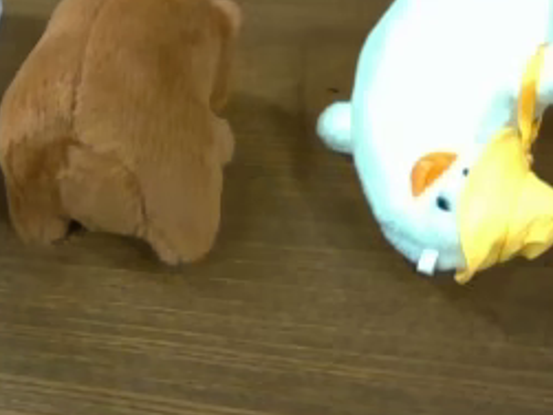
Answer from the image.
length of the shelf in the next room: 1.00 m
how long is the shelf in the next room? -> 1.00 m
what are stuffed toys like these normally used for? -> playing or cuddling
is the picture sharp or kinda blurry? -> a bit blurry
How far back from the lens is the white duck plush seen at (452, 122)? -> Approx. 26.2cm
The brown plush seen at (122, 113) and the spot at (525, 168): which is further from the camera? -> The spot at (525, 168)
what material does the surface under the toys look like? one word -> wood
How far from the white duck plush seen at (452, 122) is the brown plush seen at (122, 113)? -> Approx. 11.4cm
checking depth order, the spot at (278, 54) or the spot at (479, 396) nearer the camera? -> The spot at (479, 396)
